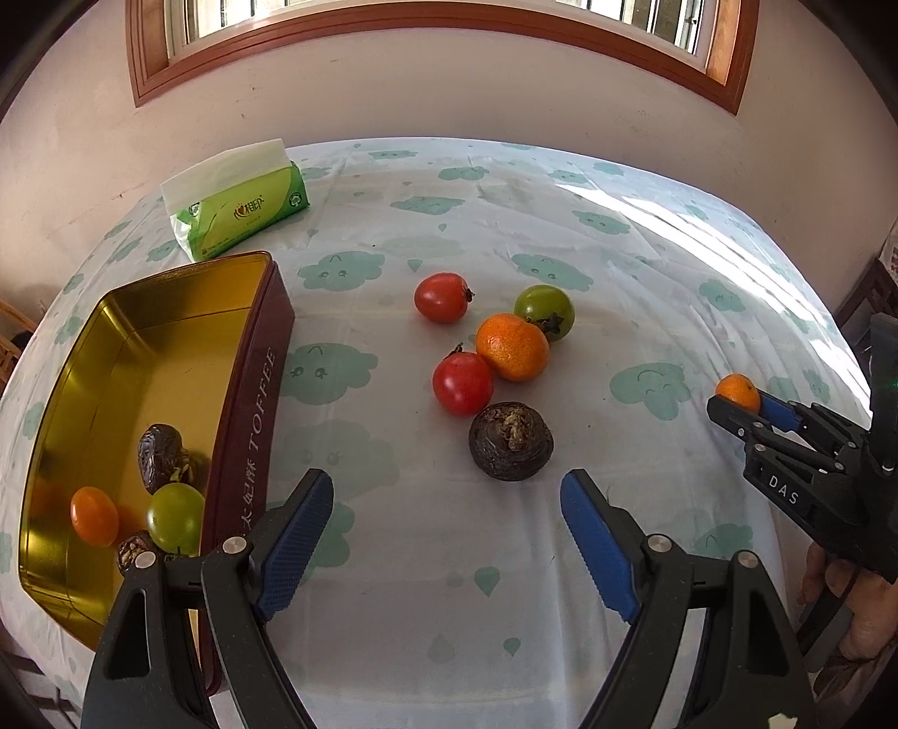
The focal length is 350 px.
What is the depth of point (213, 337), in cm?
20.5
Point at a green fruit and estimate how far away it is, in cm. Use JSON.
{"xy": [547, 307], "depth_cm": 19.0}
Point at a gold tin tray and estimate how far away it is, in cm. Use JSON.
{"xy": [185, 347], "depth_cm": 19.8}
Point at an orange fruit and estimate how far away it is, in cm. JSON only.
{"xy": [512, 345], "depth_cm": 16.9}
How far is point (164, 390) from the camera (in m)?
0.178
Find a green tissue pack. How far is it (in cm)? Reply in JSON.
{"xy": [238, 190], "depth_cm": 23.9}
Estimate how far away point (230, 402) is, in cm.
12.4
